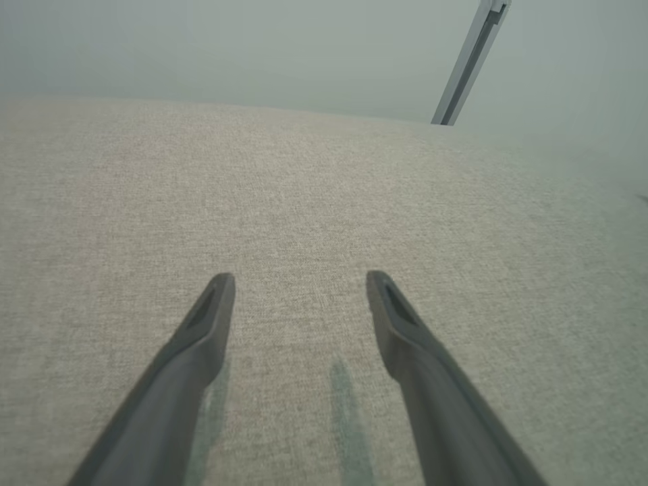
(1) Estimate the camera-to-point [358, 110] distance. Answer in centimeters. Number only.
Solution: 65.4
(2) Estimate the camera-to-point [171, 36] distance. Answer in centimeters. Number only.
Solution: 47.8
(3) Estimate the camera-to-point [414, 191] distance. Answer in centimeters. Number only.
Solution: 24.6
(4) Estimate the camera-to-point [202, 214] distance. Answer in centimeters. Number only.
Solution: 17.9
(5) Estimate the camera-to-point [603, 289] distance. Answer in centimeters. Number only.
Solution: 21.8
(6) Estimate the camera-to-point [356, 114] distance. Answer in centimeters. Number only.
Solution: 66.1
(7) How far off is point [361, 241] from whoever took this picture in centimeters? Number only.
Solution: 19.1
